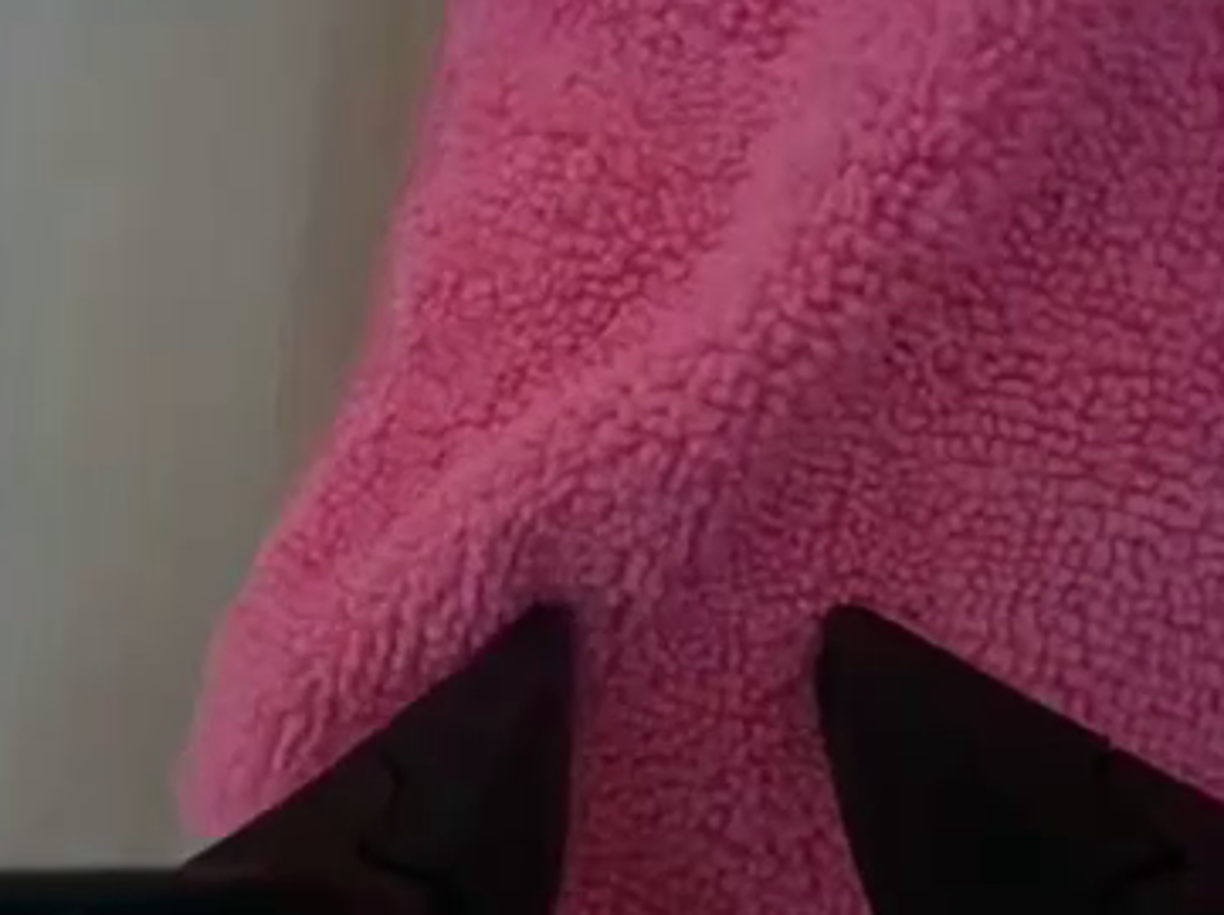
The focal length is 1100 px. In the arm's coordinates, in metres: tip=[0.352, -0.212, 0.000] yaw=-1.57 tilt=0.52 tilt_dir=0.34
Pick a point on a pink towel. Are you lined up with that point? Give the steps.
Pink towel: at (693, 587)
Going straight down, the gripper lands at: (717, 671)
Error right in the picture ≈ -0.002 m
Error up in the picture ≈ 0.008 m
Picture right, in the arm's axes = (cos(yaw), sin(yaw)) = (cos(-1.57), sin(-1.57)) = (0.001, -1.000)
Picture up, in the arm's axes = (-sin(yaw), cos(yaw)) = (1.000, 0.001)
Move = error right × picture right + error up × picture up = -0.002 × (0.001, -1.000) + 0.008 × (1.000, 0.001) = (0.008, 0.002) m
New position = tip + move = (0.352, -0.212) + (0.008, 0.002) = (0.360, -0.210) m
Length of the move = √(0.008² + 0.002²) = 0.008 m
Lined up (within 0.02 m)? 0.008 < 0.02, so yes
